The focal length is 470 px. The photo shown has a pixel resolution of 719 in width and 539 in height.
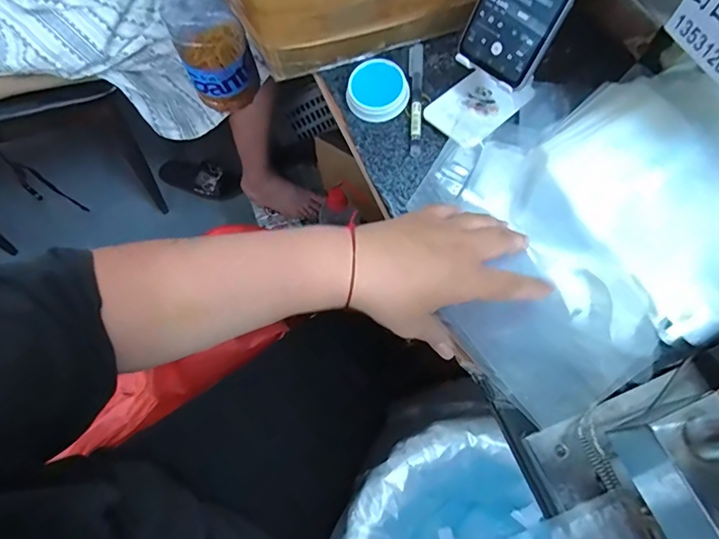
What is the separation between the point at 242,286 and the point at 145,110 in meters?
0.740

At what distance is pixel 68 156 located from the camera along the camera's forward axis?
3.678 feet

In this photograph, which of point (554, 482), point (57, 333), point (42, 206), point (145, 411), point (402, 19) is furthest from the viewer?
point (42, 206)

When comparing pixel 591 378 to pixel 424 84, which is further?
pixel 424 84

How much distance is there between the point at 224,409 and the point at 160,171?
0.893 meters

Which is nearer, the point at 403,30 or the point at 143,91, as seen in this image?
the point at 403,30

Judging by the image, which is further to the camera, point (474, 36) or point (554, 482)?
point (474, 36)

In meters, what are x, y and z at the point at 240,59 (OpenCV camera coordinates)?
(-0.163, -0.288, 0.644)

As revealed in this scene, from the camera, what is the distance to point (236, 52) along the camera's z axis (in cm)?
64.3

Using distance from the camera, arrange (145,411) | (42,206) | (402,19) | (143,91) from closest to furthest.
(402,19)
(145,411)
(143,91)
(42,206)

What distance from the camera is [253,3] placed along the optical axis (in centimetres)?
43.0

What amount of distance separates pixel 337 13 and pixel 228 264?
28.4 cm

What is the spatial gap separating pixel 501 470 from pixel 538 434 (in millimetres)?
193

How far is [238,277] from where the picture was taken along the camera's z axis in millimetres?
322

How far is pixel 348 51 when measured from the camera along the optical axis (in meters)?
0.498

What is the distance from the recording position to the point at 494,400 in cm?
38.4

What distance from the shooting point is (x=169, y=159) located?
1246 millimetres

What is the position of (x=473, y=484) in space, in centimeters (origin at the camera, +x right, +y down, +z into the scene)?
(12.8, 24.2, 53.0)

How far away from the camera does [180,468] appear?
1.767 feet

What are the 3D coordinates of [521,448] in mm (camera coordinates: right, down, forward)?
(126, 139, 365)

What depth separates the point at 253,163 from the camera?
44.00 inches

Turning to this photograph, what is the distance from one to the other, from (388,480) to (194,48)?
0.591 metres

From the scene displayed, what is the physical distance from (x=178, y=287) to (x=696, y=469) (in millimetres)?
310
